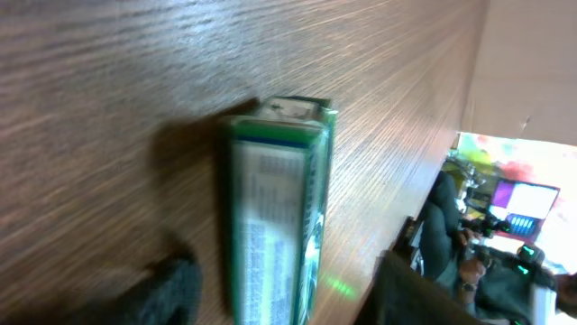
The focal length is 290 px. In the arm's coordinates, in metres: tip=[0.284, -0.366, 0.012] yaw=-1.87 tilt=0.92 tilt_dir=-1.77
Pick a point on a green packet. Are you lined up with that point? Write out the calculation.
Green packet: pixel (281, 136)
Spot straight below the gripper: (286, 266)
Error right in the picture ≈ -0.004 m
Error up in the picture ≈ 0.045 m
Picture right, in the arm's axes = (cos(yaw), sin(yaw)) = (cos(-1.87), sin(-1.87)) = (-0.295, -0.956)
Picture up, in the arm's axes = (-sin(yaw), cos(yaw)) = (0.956, -0.295)
Move = error right × picture right + error up × picture up = -0.004 × (-0.295, -0.956) + 0.045 × (0.956, -0.295) = (0.044, -0.009) m
Target = tip + move = (0.284, -0.366) + (0.044, -0.009) = (0.328, -0.375) m
Length of the move = √(0.044² + (-0.009)²) = 0.045 m
Lined up (within 0.02 m)? 0.045 ≥ 0.02, so no
